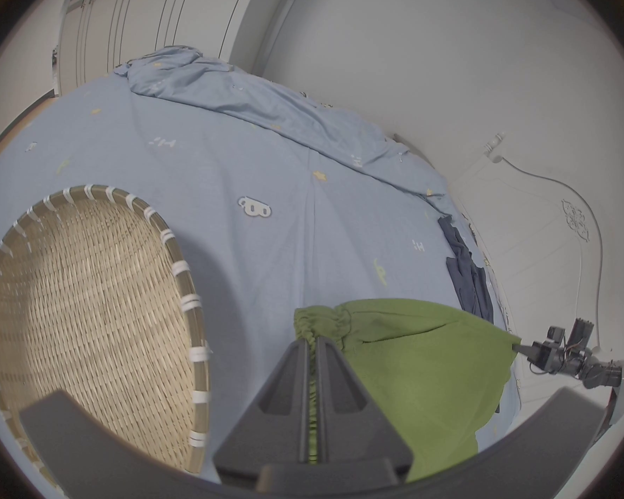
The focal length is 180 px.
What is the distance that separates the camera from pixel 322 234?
0.969ft

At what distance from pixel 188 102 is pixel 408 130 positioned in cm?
157.0

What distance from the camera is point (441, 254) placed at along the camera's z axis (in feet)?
1.60

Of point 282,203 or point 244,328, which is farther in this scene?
point 282,203

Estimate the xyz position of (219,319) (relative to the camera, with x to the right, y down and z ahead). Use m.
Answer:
(-0.094, 0.072, 0.167)

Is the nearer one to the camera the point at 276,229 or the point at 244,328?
the point at 244,328

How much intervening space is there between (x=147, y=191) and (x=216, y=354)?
0.752 feet

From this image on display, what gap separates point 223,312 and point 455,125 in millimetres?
1915

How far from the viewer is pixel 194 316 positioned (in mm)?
96

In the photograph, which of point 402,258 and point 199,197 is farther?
point 402,258

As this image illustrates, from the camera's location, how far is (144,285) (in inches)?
5.29

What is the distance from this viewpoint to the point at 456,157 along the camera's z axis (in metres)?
1.05

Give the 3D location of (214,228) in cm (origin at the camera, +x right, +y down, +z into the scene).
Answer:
(-12.4, -2.7, 21.5)

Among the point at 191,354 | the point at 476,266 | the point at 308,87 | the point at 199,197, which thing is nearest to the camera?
the point at 191,354

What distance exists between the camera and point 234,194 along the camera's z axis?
0.839 ft

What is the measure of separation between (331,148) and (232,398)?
548 mm

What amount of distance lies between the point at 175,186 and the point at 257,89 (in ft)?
1.39

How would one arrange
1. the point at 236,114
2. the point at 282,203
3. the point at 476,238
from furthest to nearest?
the point at 476,238 > the point at 236,114 > the point at 282,203

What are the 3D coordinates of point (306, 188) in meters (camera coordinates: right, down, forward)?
(-0.011, -0.116, 0.338)

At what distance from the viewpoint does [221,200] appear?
0.24 metres

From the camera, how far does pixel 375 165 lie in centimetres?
51.1

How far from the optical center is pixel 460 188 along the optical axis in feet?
3.18

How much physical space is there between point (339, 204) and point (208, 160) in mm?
258
